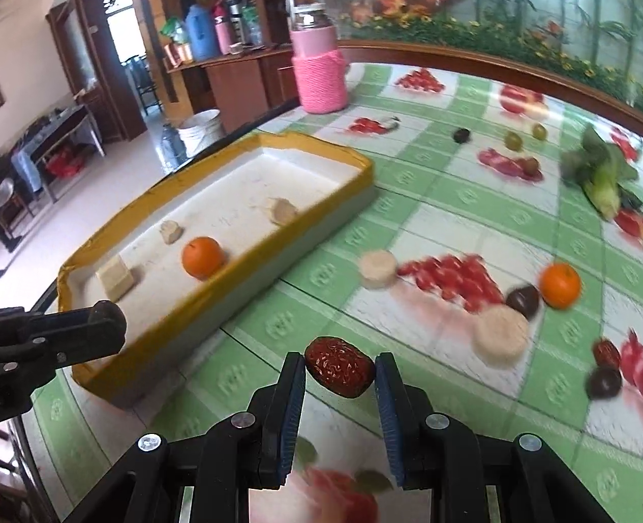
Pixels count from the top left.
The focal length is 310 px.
Input: Would the point at (451, 339) be more than 10 inches from the camera in this shot?
Options: Yes | No
Output: No
Input: Would the point at (98, 240) be more than 19 inches from the camera in this shot?
Options: No | Yes
Output: No
Input: Would the point at (356, 354) be more than 2 inches from the camera in this shot?
Options: Yes | No
Output: Yes
